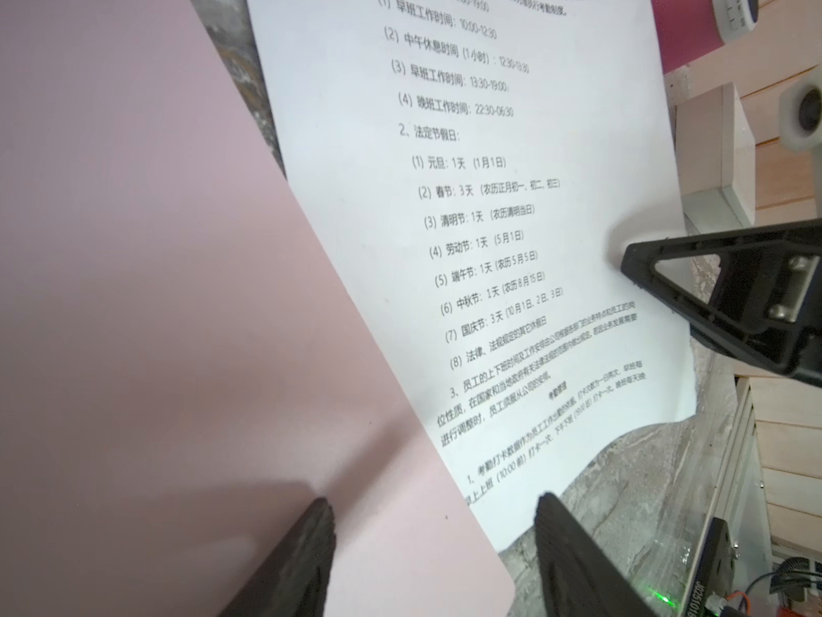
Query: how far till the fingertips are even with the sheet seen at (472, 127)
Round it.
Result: 9 centimeters
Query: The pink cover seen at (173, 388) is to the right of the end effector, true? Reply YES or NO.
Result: NO
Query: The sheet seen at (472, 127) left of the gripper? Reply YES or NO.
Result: NO
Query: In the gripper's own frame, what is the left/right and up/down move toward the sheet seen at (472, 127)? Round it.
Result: right by 2 centimeters, then up by 9 centimeters
